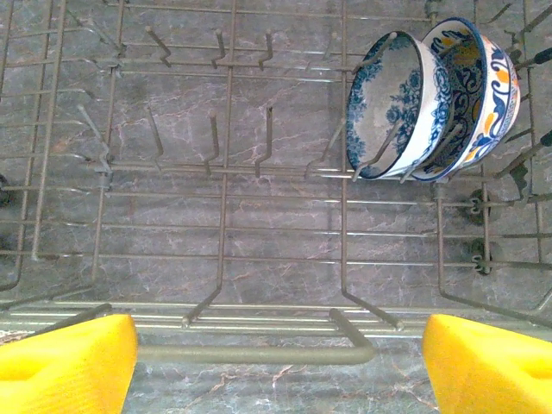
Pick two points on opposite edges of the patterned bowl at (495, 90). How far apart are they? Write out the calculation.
True span: about 9.2 cm
Edge pixels: (464, 166), (474, 27)
Apparent span = sqrt((474 - 464)^2 + (166 - 27)^2) = 139 px
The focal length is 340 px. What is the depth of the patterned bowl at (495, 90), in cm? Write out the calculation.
Distance = focal length * true span / apparent span = 340 * 9.2 / 139 = 22.5 cm
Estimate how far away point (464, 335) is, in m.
0.08
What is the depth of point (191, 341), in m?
0.32
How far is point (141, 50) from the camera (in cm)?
35.5
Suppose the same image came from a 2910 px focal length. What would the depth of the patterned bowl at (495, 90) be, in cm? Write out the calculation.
Distance = focal length * true span / apparent span = 2910 * 9.2 / 139 = 192.6 cm
